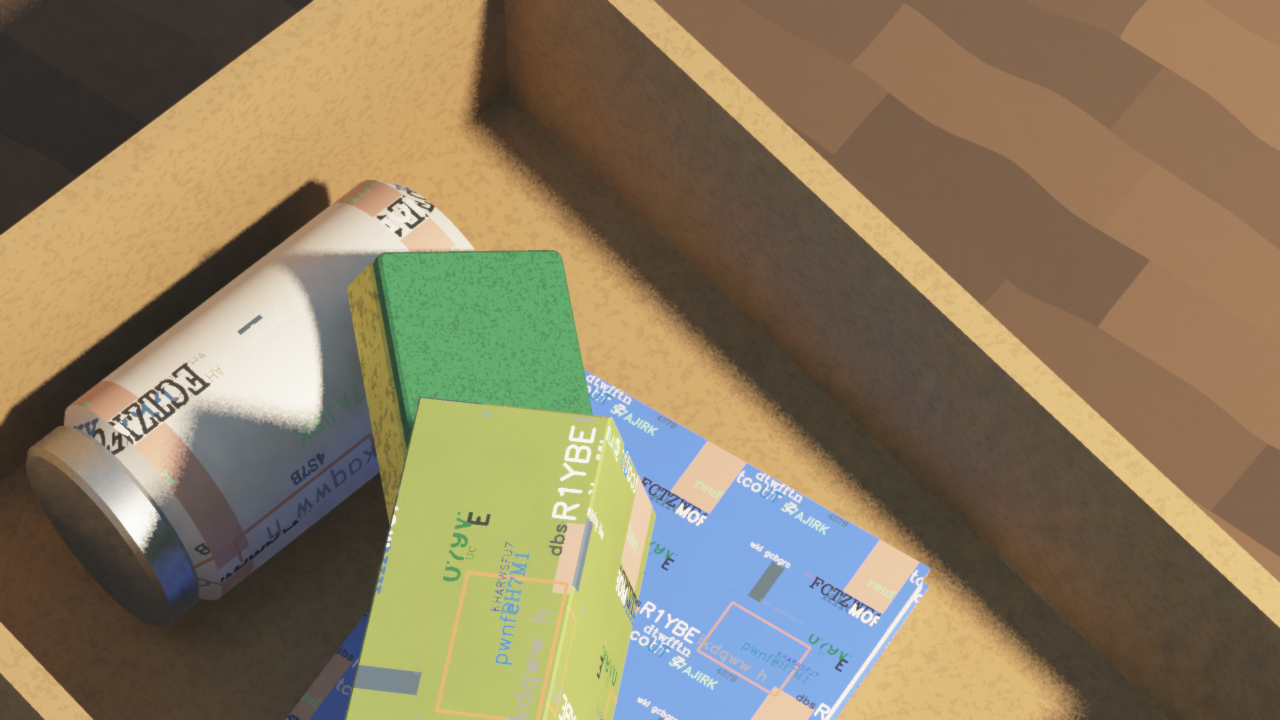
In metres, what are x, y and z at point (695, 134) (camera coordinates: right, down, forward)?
(0.018, -0.071, 1.877)

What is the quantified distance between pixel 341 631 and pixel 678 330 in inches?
6.04

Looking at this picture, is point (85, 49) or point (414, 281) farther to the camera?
point (85, 49)

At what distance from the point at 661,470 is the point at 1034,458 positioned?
13.8cm

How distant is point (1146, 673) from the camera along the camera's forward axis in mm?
1862

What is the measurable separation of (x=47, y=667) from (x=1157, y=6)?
0.439 meters

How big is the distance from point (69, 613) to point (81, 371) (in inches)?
3.06

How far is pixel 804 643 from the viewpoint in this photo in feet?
6.137

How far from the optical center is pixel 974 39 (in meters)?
1.998

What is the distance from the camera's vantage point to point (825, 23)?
2001mm

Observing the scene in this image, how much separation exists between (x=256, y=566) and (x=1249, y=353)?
334 mm

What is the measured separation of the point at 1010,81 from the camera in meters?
1.989

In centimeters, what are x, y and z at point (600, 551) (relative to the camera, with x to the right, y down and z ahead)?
(-1.2, 5.6, 173.5)

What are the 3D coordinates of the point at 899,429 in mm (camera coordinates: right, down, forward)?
(83, 22, 1898)

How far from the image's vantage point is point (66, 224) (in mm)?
1827

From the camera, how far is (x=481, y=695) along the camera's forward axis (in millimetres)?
1700

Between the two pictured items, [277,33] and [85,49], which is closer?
[277,33]

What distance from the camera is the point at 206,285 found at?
1.924 meters

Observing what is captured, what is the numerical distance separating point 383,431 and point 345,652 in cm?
8.4

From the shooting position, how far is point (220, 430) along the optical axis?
1.839 meters
